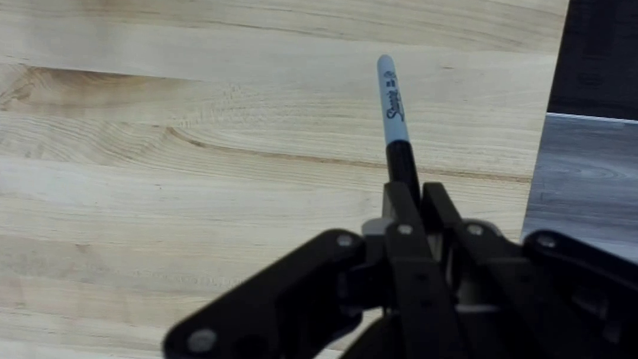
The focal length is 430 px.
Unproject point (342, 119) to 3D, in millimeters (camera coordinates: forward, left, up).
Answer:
(368, -20, 51)

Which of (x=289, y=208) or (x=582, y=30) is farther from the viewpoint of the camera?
(x=582, y=30)

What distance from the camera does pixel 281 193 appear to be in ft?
1.304

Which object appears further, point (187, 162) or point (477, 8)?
point (187, 162)

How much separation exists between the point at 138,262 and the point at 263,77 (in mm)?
227

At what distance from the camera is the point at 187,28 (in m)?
0.361

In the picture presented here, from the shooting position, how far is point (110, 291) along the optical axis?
0.456 m

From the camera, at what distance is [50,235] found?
1.459ft

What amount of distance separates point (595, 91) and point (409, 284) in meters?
1.327

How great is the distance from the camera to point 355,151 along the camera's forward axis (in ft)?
1.232

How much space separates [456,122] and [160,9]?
0.857 ft

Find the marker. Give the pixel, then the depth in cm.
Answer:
(393, 102), 21.0 cm

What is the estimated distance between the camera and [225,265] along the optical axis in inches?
16.90

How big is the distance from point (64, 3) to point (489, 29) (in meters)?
0.349

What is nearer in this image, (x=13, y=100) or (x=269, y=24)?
(x=269, y=24)

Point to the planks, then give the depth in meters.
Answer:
[104, 201], 0.424 meters

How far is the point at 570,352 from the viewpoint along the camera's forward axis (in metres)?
0.073

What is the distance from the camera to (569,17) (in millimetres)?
1106

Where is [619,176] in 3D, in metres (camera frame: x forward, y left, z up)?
(1.228, -0.873, 0.009)
